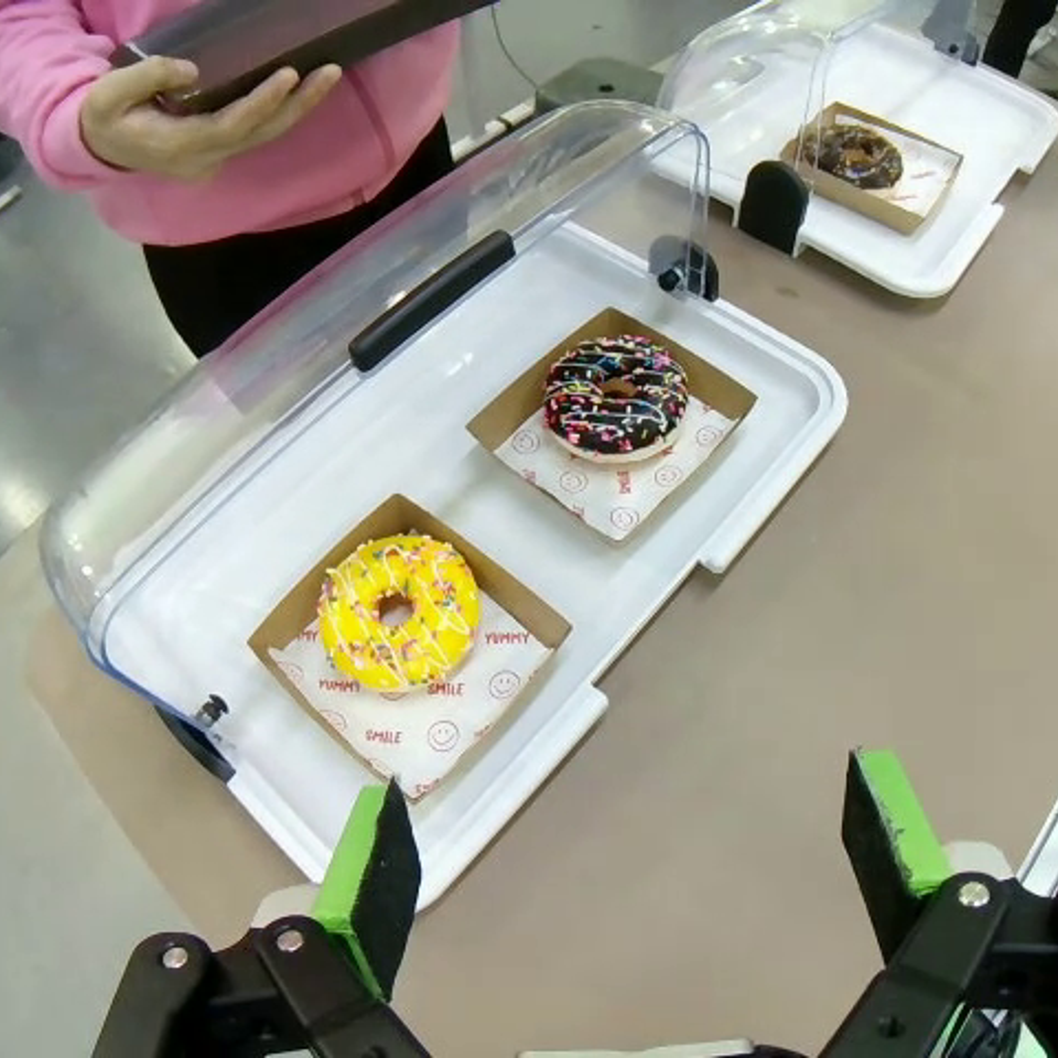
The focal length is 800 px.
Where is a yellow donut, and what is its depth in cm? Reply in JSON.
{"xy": [417, 571], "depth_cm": 44.4}
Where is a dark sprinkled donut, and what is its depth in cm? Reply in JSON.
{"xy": [618, 391], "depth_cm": 49.7}
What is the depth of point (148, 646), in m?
0.44
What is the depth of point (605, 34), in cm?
246.1
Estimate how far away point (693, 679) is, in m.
0.45
